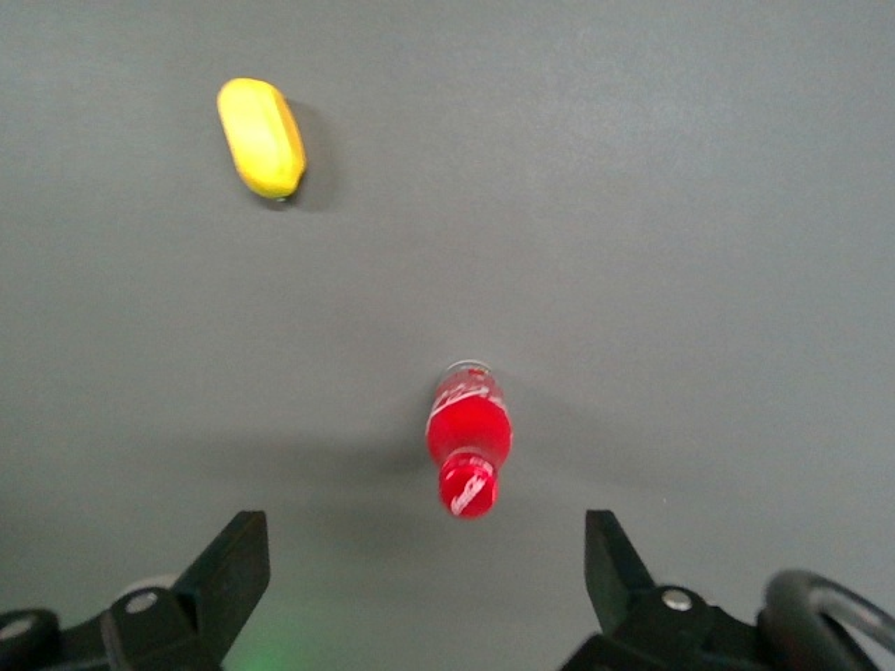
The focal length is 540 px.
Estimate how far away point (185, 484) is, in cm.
44.2
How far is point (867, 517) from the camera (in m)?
0.44
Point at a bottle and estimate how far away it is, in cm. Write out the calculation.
Pixel: (467, 429)
Opposite edges: (427, 439), (511, 439)
Span in the image = 511 - 427 = 84 px
Actual span ≈ 4.7 cm
Distance from the camera = focal length × actual span / span in the image = 540 × 4.7 / 84 = 30.2 cm
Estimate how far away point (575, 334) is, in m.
0.42
